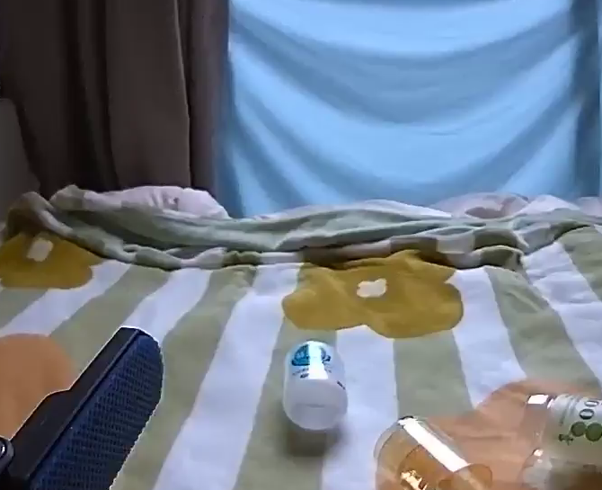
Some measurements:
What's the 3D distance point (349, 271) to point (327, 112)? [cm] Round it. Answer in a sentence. A string stretched from point (349, 271) to point (327, 112) would measure 58 centimeters.
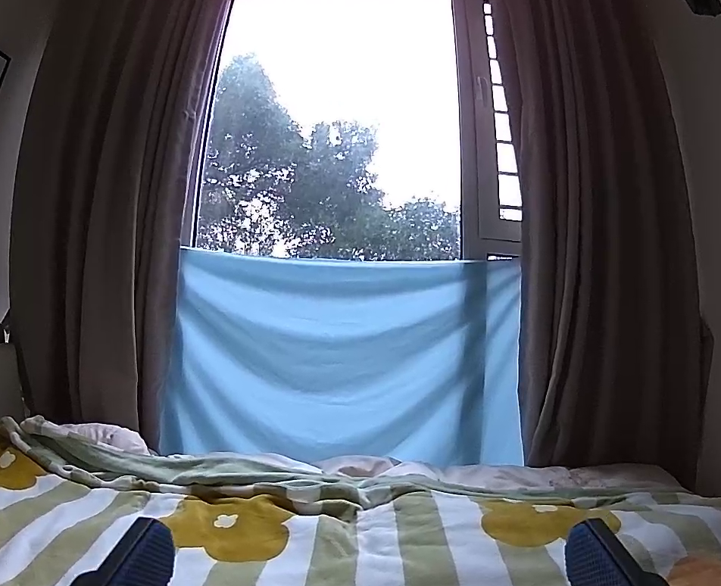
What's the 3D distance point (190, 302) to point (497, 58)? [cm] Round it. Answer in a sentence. A string stretched from point (190, 302) to point (497, 58) would measure 125 centimeters.
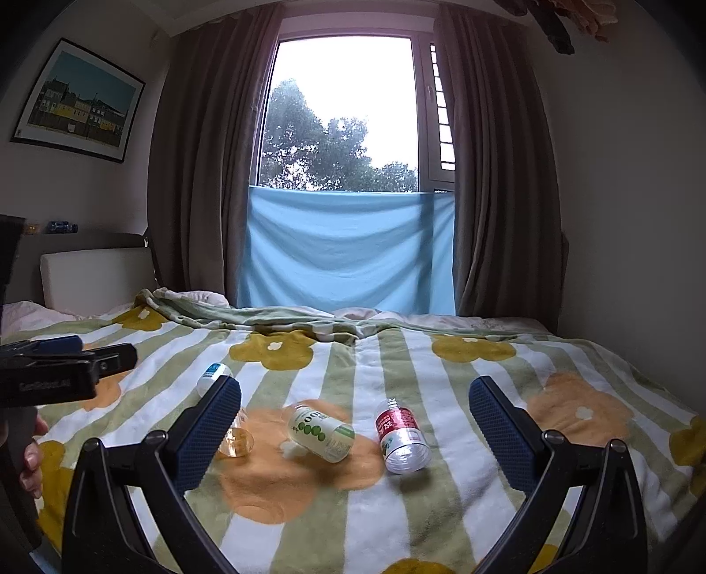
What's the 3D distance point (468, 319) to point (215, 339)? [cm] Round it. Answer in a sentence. A string stretched from point (468, 319) to point (215, 339) would measure 95 centimeters.
